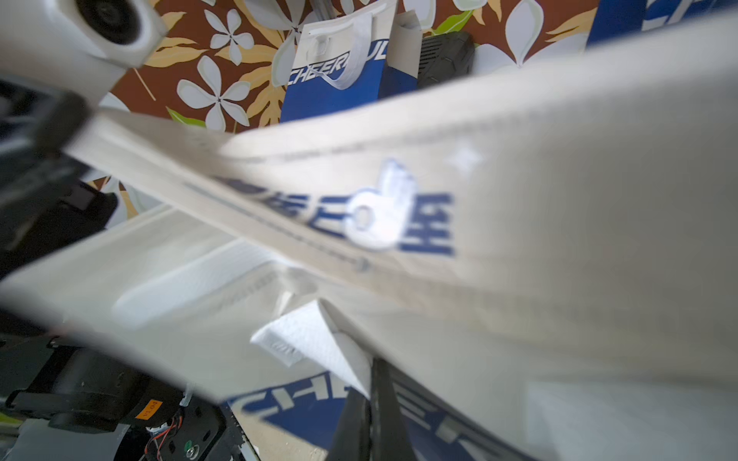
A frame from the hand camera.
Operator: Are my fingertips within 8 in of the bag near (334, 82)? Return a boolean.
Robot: False
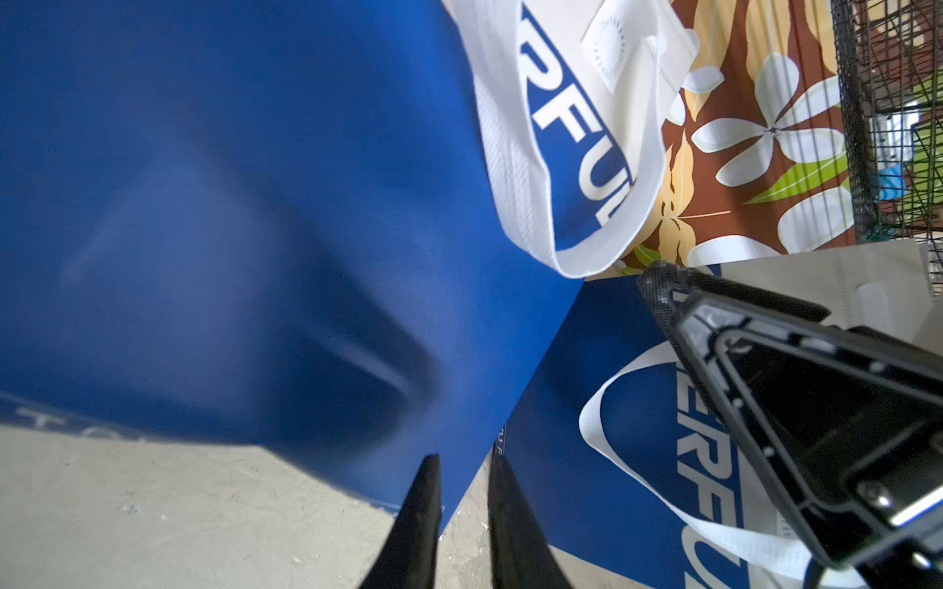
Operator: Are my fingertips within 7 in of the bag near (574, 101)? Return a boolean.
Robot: True
